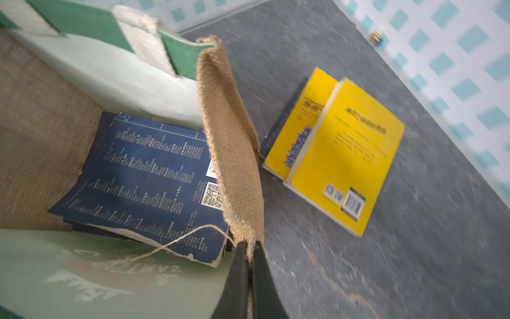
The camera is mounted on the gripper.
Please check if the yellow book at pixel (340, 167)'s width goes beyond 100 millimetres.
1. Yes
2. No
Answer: 1
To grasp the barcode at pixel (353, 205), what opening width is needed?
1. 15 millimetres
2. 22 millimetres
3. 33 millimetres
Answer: 3
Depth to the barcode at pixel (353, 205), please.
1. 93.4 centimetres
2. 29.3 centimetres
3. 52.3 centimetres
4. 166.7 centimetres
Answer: 2
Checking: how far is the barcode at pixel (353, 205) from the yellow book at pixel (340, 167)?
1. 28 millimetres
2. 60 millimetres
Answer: 2
